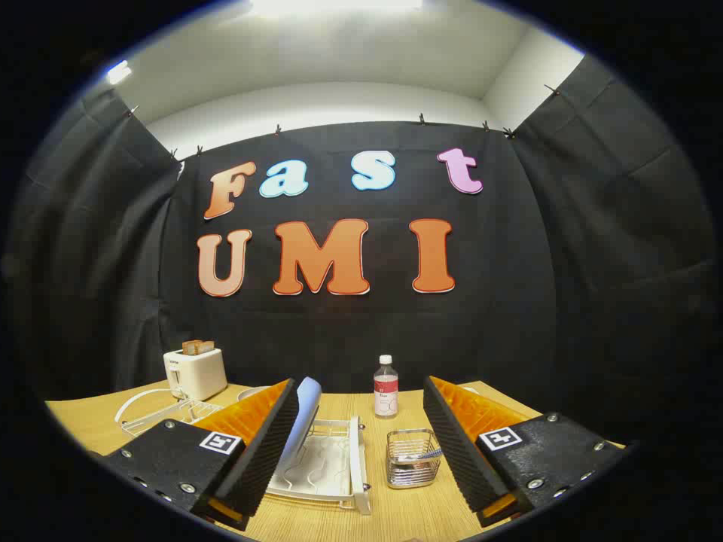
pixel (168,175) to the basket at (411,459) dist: 1.57 meters
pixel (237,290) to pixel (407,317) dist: 0.64 meters
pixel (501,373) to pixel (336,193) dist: 1.03 meters
